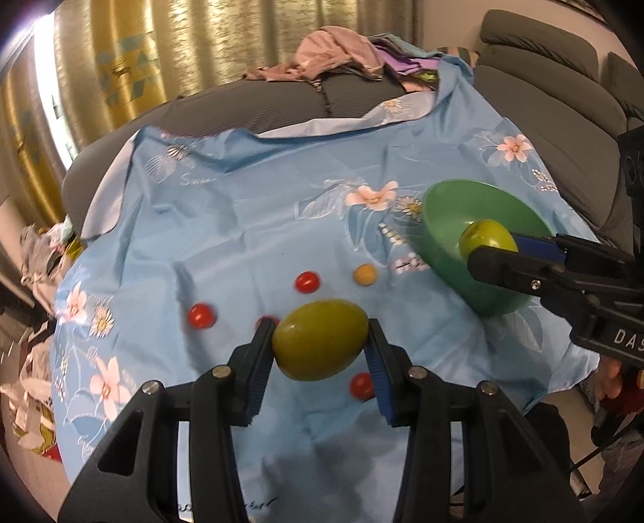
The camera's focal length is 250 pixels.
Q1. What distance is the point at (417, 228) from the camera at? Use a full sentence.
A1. Measured from the camera, the point at (417, 228) is 35.7 centimetres away.

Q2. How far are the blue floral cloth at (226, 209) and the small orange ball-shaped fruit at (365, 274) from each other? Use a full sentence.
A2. The direct distance between the blue floral cloth at (226, 209) and the small orange ball-shaped fruit at (365, 274) works out to 25.5 centimetres.

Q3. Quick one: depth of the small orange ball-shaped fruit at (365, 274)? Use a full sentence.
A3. The depth of the small orange ball-shaped fruit at (365, 274) is 28.5 centimetres.

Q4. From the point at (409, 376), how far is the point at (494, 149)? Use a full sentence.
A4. Taking depth into account, the point at (409, 376) and the point at (494, 149) are 76.8 centimetres apart.

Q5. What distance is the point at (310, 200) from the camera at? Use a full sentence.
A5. The distance from the camera to the point at (310, 200) is 36.8 centimetres.

